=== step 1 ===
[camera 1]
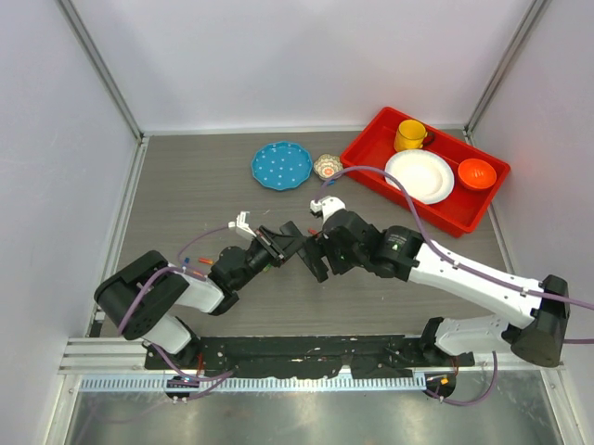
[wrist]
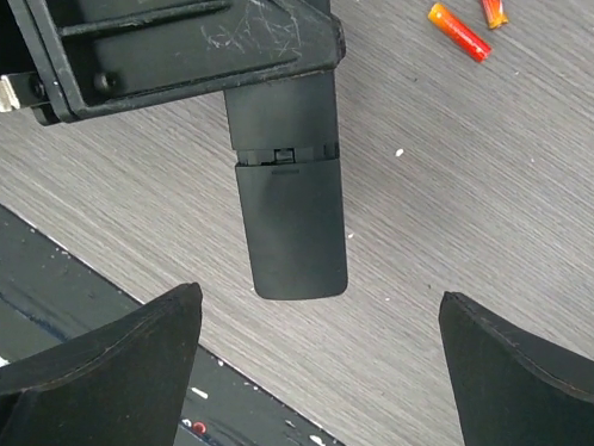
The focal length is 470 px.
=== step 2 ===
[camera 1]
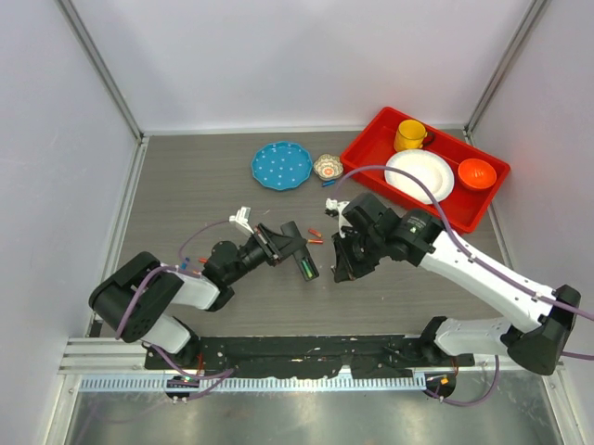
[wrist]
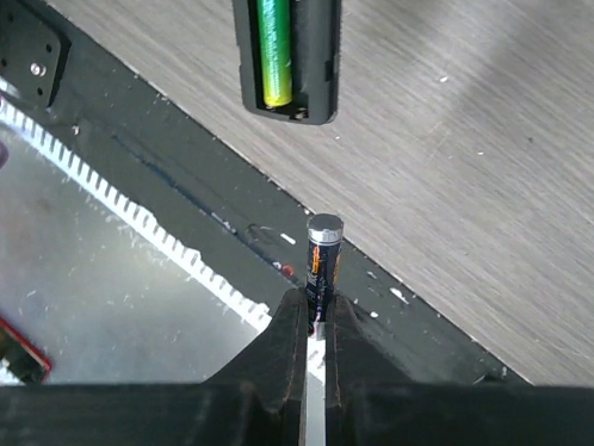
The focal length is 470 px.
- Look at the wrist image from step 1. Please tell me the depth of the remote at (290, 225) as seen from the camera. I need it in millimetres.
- 172mm
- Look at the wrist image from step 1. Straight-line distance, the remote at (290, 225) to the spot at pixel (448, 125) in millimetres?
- 162mm
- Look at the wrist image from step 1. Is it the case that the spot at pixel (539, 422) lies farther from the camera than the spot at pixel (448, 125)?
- no
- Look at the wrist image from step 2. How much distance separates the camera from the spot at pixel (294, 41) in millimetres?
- 161mm
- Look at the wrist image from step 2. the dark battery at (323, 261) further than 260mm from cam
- no
